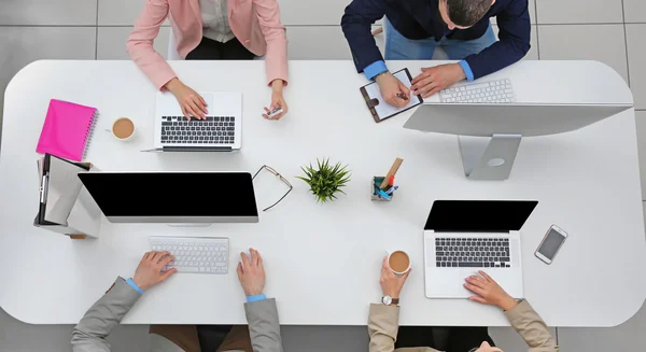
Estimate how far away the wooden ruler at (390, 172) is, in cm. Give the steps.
Edges: (400, 157), (381, 189)
Physical size ~ 11.2 cm
Apparent size = sqrt((400 - 381)**2 + (189 - 157)**2) = 37 px
Focal length ~ 510 px
Distance from the camera = focal length * physical size / apparent size = 510 * 11.2 / 37 = 154.4 cm
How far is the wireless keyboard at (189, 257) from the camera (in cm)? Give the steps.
Edges: (151, 249), (229, 251)
Physical size ~ 24.9 cm
Apparent size = sqrt((229 - 151)**2 + (251 - 249)**2) = 78 px
Distance from the camera = focal length * physical size / apparent size = 510 * 24.9 / 78 = 162.8 cm
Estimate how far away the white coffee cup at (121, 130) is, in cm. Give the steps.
Edges: (114, 137), (132, 120)
Physical size ~ 8.0 cm
Apparent size = sqrt((132 - 114)**2 + (137 - 120)**2) = 25 px
Distance from the camera = focal length * physical size / apparent size = 510 * 8.0 / 25 = 163.2 cm
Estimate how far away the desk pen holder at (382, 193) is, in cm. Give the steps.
Edges: (371, 188), (397, 188)
Physical size ~ 8.6 cm
Apparent size = 397 - 371 = 26 px
Distance from the camera = focal length * physical size / apparent size = 510 * 8.6 / 26 = 168.7 cm
